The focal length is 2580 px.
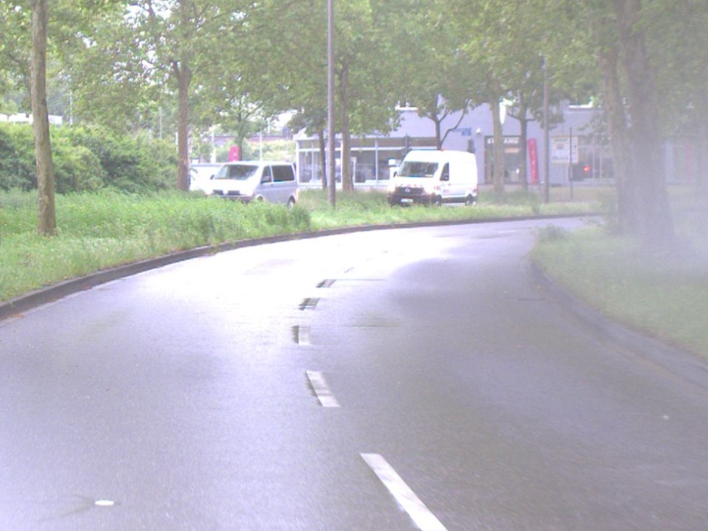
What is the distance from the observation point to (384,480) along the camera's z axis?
13145 millimetres

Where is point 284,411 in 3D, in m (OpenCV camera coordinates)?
(-0.45, 0.94, 16.70)

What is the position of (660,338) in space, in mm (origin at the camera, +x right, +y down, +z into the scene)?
(2729, 648, 23142)

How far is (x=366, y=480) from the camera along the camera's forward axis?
13055 millimetres

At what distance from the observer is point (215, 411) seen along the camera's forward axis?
1663 cm

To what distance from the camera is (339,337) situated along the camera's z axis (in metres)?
23.8

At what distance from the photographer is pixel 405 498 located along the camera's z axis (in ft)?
40.2

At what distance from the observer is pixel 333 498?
484 inches

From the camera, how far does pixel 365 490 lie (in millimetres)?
12956

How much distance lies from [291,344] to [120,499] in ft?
34.0

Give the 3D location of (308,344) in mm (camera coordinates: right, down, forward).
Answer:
(-395, 684, 22353)

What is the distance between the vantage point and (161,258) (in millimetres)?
39446

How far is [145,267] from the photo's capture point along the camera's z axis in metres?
37.4
